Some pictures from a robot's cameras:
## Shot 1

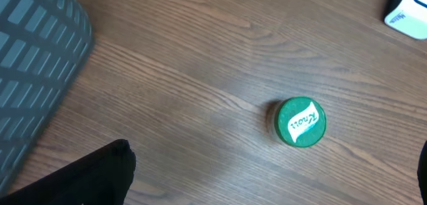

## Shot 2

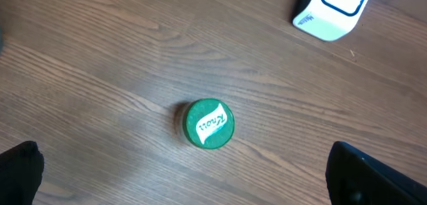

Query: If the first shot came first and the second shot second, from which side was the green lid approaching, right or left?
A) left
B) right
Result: B
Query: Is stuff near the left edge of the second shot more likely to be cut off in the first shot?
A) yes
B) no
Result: B
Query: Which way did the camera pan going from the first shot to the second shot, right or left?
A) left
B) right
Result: B
